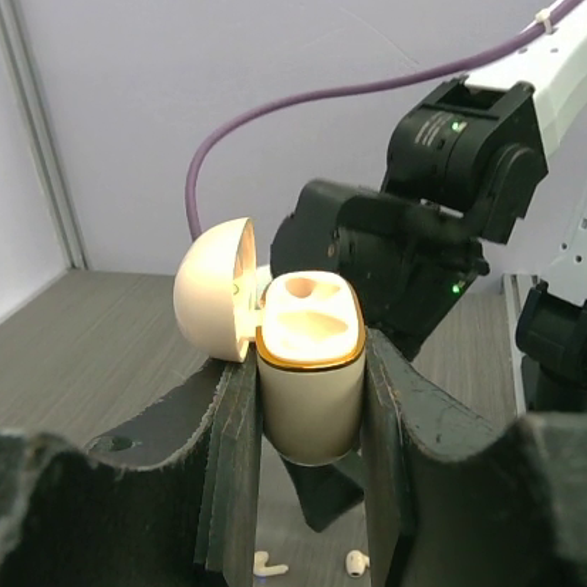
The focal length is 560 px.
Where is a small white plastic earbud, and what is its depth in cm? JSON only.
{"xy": [356, 562], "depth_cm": 43.2}
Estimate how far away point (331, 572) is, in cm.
42.9
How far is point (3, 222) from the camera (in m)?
0.838
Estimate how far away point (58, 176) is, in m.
0.912
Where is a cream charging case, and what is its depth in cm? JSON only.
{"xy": [309, 331], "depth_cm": 11.5}
